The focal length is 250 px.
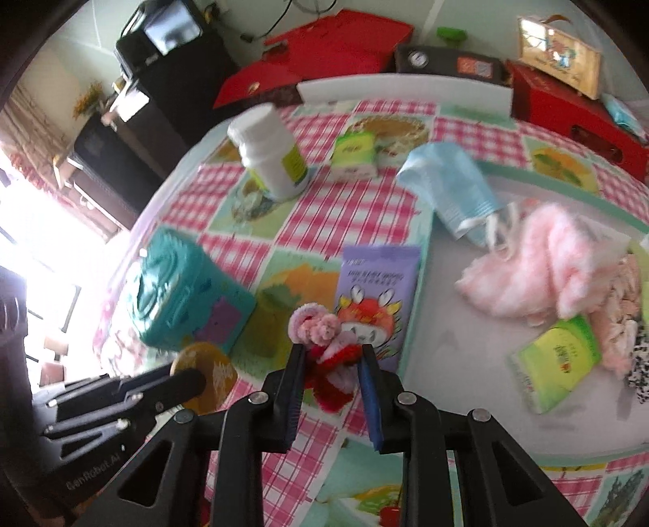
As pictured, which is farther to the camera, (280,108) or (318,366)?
(280,108)

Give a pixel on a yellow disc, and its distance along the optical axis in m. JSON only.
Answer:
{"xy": [211, 373], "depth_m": 0.142}

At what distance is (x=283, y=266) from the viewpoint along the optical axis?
226 mm

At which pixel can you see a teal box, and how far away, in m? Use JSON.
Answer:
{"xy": [179, 296], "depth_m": 0.137}

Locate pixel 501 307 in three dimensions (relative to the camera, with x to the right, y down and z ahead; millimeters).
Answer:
(107, 13, 128)

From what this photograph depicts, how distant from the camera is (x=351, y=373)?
115 mm

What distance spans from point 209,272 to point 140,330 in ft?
0.216

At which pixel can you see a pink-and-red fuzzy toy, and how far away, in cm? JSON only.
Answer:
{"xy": [325, 345], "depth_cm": 11.6}

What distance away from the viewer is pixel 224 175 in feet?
1.103

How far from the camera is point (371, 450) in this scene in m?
0.139

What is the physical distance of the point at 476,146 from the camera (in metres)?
0.224

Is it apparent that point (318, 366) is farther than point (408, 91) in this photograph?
No

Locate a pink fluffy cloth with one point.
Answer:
(544, 276)

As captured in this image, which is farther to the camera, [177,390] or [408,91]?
[408,91]

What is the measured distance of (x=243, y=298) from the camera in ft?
0.645

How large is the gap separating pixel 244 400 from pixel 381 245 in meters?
0.150

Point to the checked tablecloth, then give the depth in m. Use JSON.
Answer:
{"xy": [357, 211], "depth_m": 0.230}

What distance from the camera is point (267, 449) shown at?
0.214 ft

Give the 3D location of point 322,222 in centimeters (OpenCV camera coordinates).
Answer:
(-0.6, -6.2, 23.7)

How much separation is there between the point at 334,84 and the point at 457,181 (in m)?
0.380

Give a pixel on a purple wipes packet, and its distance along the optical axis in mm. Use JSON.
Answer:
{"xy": [375, 284], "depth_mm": 175}

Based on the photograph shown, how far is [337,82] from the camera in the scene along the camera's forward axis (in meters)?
0.357
